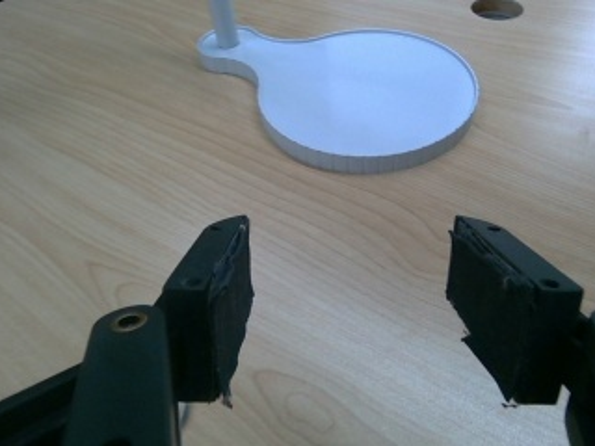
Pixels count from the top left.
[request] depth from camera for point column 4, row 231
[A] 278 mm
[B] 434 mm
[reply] A
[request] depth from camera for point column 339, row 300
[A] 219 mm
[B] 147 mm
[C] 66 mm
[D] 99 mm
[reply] A
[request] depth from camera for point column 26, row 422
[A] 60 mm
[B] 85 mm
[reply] A
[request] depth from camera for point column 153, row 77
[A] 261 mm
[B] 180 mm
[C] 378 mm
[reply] C
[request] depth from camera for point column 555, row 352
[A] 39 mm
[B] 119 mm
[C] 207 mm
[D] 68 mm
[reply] D
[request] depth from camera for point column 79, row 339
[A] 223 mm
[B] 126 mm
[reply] A
